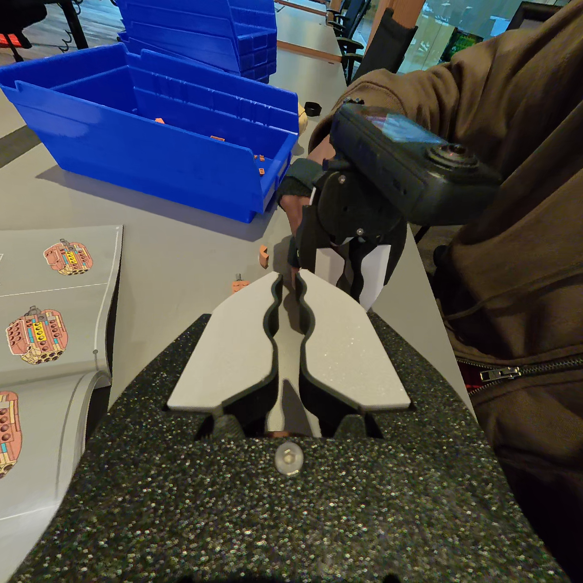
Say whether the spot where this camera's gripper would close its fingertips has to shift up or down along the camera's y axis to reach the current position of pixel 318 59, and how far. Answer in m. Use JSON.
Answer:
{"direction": "up", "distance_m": 1.274}

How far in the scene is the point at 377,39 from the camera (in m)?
0.93

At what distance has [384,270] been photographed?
0.22 meters

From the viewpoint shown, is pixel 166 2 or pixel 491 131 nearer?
pixel 491 131

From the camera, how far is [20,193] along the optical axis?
293mm

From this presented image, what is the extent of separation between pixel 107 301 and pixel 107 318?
0.02 m

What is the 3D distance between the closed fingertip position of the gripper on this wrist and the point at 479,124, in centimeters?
32.3

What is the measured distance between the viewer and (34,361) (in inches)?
6.98

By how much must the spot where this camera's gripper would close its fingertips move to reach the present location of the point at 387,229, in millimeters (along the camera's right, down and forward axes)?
(78, -40, 52)

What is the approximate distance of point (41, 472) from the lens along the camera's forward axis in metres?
0.14

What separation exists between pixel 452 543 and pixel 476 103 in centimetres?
39.7

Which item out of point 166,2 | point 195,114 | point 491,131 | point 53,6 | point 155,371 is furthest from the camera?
point 53,6

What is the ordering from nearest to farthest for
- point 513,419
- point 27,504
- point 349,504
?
1. point 349,504
2. point 27,504
3. point 513,419

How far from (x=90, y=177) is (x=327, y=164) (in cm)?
34.6

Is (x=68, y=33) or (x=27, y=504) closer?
(x=27, y=504)

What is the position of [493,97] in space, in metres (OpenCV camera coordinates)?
(0.221, -0.212, 0.268)

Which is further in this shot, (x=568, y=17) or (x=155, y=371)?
(x=568, y=17)

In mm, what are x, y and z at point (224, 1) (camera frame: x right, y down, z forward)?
(-126, -547, 461)

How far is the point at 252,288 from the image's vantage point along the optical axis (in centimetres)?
11.1

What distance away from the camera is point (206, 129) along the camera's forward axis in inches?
16.85

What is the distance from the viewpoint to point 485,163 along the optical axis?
30.5 cm

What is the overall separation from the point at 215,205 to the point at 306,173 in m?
0.15

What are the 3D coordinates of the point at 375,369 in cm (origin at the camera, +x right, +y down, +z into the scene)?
(2.5, 2.3, 7.3)

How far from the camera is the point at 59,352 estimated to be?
0.18 metres

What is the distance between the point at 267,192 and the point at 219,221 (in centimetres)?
7.6

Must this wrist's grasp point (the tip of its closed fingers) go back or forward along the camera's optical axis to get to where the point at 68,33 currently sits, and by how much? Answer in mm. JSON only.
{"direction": "forward", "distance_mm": 2636}

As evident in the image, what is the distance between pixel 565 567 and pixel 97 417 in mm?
378
